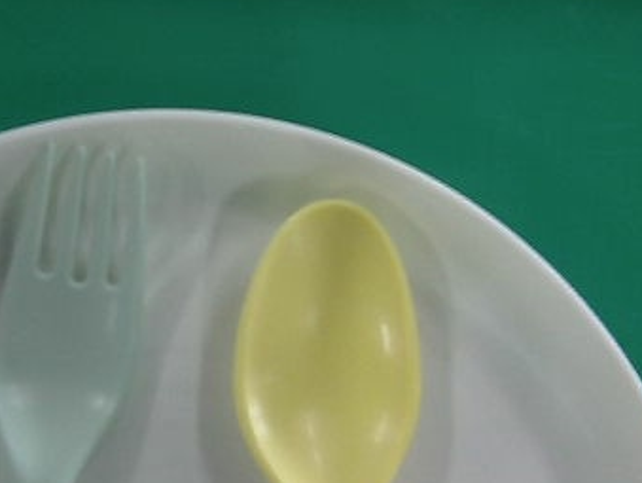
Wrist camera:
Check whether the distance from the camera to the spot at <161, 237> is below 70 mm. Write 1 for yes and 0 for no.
0
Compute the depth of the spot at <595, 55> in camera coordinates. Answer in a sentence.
In camera coordinates, the spot at <595, 55> has a depth of 183 mm.
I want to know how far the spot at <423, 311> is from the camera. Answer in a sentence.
From the lens, the spot at <423, 311> is about 170 mm away.
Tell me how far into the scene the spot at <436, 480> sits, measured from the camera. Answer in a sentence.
The spot at <436, 480> has a depth from the camera of 171 mm.
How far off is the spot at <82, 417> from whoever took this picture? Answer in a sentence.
From the lens, the spot at <82, 417> is about 155 mm away.
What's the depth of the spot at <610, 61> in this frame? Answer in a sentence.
The depth of the spot at <610, 61> is 183 mm.
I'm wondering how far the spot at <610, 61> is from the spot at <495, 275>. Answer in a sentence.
As the crow flies, the spot at <495, 275> to the spot at <610, 61> is 56 mm.
